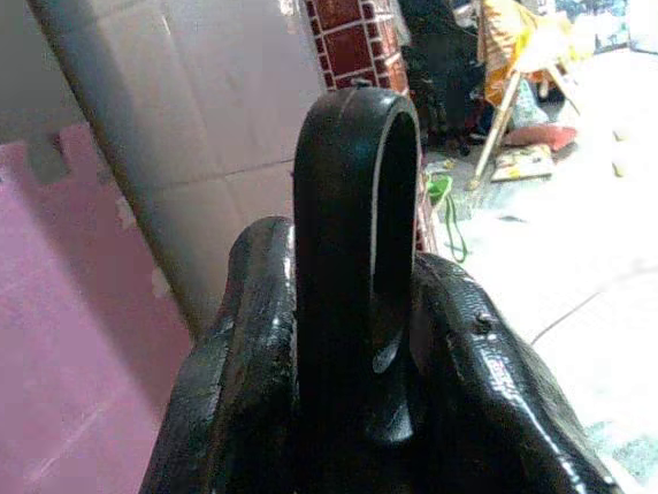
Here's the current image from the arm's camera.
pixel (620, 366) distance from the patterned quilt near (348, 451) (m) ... No patterned quilt in this image
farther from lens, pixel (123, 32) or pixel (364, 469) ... pixel (123, 32)
